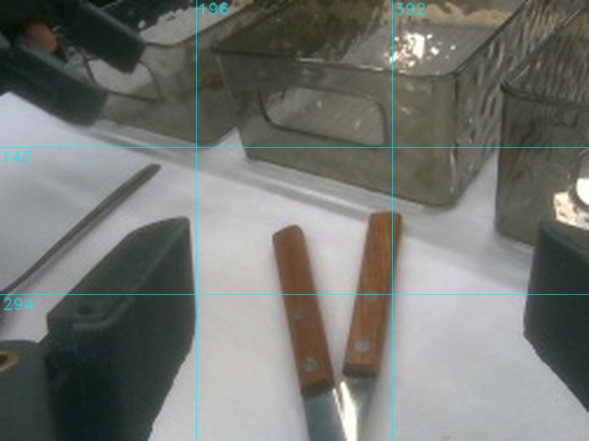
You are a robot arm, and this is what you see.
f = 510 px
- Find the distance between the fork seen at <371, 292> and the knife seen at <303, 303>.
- 3.0 cm
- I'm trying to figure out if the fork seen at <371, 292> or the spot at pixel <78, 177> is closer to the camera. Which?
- The fork seen at <371, 292>
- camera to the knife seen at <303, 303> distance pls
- 22.1 cm
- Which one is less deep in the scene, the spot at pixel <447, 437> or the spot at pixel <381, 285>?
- The spot at pixel <447, 437>
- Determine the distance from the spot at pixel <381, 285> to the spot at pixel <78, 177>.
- 25.3 cm
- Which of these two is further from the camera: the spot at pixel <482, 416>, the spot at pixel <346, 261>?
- The spot at pixel <346, 261>
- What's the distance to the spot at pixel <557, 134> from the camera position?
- 19.2 cm
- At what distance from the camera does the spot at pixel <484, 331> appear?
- 20.8 cm
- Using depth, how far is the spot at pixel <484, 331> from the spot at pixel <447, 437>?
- 5.0 cm
